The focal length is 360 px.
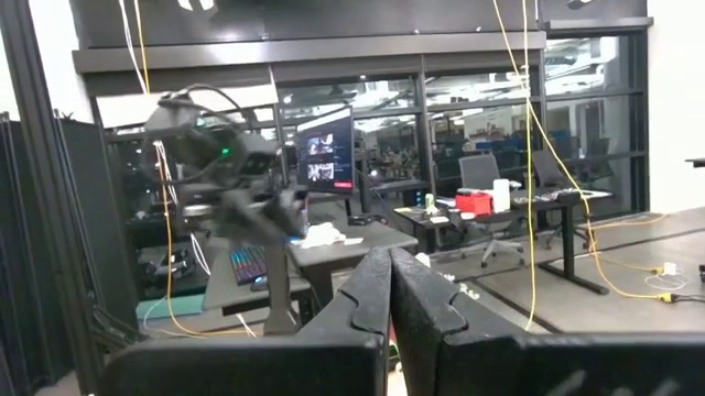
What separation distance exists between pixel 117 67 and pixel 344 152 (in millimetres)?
2915

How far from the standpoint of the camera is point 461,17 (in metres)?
3.736

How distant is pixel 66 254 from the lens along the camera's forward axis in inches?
24.62

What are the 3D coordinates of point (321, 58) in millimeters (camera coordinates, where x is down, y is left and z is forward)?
(-1369, 377, 3482)

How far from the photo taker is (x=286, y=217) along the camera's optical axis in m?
0.459

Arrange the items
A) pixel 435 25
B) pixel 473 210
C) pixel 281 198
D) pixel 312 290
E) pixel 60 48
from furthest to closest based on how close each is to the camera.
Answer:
pixel 435 25 → pixel 60 48 → pixel 473 210 → pixel 312 290 → pixel 281 198

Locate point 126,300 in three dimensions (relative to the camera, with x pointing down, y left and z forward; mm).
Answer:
(860, 1955, 2952)

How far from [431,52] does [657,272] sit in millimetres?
2924

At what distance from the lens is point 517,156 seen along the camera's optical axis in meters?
4.185

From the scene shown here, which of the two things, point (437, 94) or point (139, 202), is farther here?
point (437, 94)

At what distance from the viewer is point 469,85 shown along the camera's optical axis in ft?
12.948

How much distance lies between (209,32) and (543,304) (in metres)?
3.729

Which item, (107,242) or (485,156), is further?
(485,156)

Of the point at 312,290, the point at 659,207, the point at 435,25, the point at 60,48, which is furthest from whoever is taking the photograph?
the point at 659,207

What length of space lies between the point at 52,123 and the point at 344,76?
3179 mm

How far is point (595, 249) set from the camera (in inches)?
150.09

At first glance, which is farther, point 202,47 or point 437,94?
point 437,94

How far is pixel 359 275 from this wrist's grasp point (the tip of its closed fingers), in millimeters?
28

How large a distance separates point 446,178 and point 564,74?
227.7cm

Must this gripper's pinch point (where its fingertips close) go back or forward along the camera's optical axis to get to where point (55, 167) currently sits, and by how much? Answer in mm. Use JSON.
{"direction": "forward", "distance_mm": 507}

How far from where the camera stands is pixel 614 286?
293.0cm

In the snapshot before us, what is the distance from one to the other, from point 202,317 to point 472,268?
105.30 inches

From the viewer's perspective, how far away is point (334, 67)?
3.545 metres

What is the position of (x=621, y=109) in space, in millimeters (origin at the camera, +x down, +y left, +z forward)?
(-1228, -3616, 4860)

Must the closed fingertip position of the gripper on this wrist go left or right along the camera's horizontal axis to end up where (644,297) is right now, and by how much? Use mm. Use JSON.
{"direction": "right", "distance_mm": 2174}

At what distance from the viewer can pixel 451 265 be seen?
3.880m

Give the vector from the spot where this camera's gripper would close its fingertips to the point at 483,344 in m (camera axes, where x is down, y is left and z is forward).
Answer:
(0.001, -0.005, -0.063)
